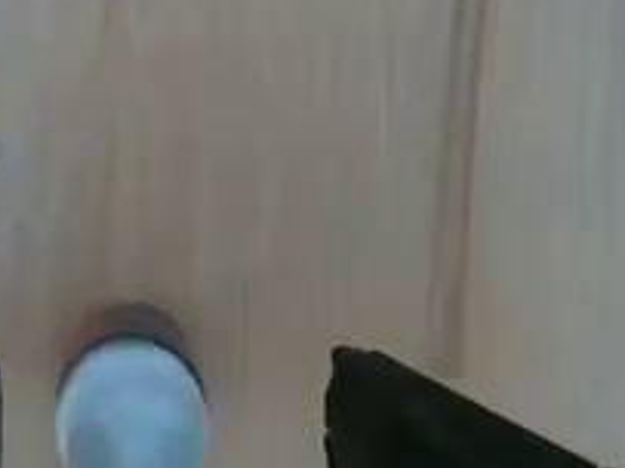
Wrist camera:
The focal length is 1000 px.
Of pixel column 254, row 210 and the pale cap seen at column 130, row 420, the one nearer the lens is the pale cap seen at column 130, row 420.
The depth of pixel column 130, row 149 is 0.140 m.
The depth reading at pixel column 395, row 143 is 0.148 m.
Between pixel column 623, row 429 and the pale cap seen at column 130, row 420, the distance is 0.079 m.
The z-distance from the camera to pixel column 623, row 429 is 0.161 m.
